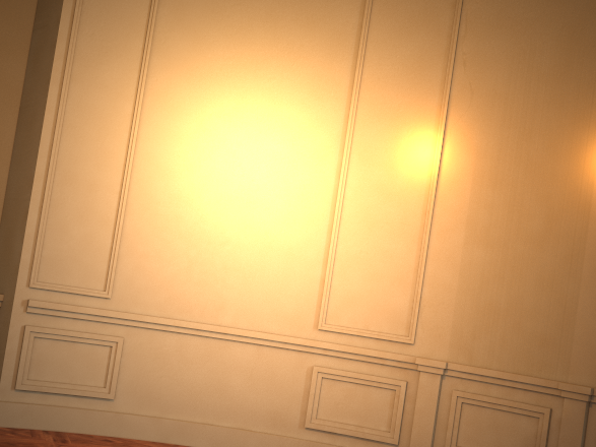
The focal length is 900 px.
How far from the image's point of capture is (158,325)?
648 centimetres

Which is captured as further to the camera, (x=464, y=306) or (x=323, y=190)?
(x=323, y=190)

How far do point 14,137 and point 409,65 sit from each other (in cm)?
296

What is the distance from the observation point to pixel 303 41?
673cm

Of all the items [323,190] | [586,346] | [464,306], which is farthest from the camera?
[323,190]

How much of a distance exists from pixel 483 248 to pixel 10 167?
3492 mm

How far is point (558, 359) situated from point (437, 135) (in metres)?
1.78

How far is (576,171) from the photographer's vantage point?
233 inches

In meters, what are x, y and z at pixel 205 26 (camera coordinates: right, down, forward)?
(-0.68, -1.45, 6.70)

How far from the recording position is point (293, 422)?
6.46m

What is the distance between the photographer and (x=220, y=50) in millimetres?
6704

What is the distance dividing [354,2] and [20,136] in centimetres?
265

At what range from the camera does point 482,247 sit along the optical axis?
6.19 m

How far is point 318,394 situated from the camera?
21.1ft

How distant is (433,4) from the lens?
21.6ft

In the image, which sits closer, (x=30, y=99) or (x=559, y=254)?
(x=559, y=254)

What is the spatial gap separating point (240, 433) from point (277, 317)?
876 millimetres

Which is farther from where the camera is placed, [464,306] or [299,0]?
[299,0]

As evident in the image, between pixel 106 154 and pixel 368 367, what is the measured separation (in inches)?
94.9

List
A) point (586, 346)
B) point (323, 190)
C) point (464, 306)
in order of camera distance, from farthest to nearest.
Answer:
point (323, 190) > point (464, 306) > point (586, 346)

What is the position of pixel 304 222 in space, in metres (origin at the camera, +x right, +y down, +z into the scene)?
(0.04, 0.00, 6.60)

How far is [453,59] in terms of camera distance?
646 centimetres

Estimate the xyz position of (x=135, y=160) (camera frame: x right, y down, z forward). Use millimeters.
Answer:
(-1174, -457, 6532)
